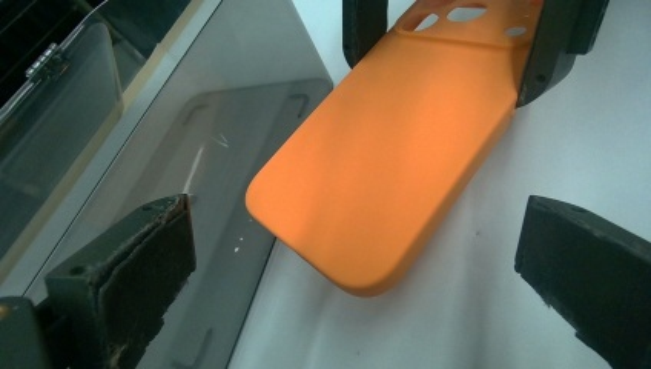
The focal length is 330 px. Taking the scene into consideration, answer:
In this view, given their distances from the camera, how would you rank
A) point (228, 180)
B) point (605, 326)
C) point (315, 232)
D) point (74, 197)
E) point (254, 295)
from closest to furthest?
point (605, 326), point (315, 232), point (254, 295), point (228, 180), point (74, 197)

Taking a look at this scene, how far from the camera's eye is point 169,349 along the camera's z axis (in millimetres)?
181

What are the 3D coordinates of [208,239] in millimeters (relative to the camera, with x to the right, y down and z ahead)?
(-75, 35, 214)

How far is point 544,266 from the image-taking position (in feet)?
0.257

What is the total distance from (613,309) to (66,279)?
0.098 metres

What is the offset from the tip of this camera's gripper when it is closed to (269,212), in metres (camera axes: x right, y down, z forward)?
(-0.031, 0.003, 0.015)

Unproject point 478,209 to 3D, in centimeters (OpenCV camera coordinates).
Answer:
(7.1, 1.2, 15.5)

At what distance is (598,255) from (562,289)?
1.3cm

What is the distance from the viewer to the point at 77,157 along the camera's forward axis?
27.8 cm

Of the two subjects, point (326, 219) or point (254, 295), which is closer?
point (326, 219)

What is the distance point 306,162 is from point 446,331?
89 mm

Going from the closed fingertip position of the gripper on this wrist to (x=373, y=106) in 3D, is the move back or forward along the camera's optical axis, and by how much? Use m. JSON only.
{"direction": "forward", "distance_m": 0.024}

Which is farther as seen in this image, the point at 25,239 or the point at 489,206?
the point at 25,239

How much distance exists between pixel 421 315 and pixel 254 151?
0.158 meters

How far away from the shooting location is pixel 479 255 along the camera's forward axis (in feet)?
0.474

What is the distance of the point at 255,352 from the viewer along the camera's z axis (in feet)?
0.536

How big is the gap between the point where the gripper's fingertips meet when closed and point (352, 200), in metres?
0.004

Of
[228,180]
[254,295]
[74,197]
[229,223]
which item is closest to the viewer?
[254,295]

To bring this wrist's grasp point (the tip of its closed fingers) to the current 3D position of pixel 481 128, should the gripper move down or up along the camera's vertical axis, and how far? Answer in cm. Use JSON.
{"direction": "up", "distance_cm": 2.6}

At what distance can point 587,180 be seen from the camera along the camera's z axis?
0.465ft

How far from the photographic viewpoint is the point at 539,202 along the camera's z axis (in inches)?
3.10

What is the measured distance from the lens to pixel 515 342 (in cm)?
12.4

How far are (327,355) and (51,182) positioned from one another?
9.89 inches

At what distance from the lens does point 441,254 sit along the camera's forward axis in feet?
0.497

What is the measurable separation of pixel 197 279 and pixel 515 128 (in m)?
0.196

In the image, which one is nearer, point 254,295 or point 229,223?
point 254,295

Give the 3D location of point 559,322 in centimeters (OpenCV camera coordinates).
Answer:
(8.6, 5.1, 12.2)
